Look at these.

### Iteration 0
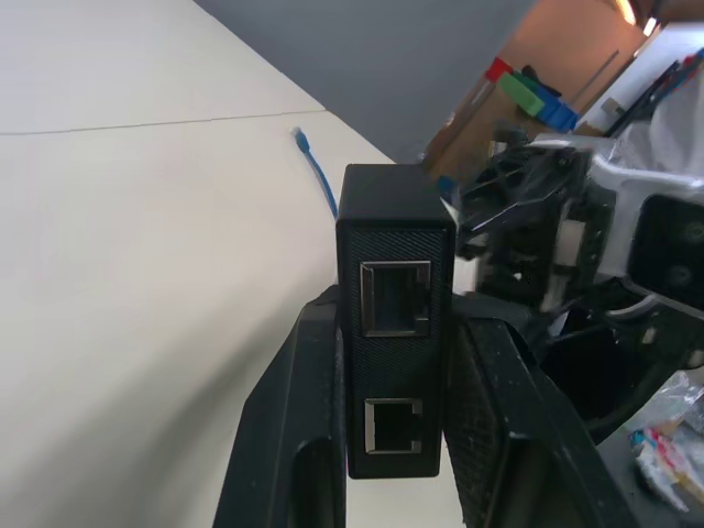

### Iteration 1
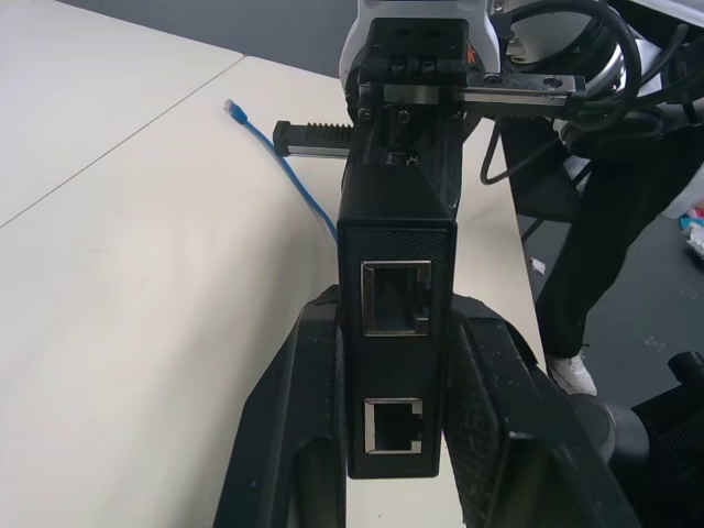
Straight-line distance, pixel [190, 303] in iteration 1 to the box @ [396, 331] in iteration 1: 226 millimeters.
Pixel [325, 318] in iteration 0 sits 83 millimeters from the camera.
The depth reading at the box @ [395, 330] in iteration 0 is 80 millimeters.
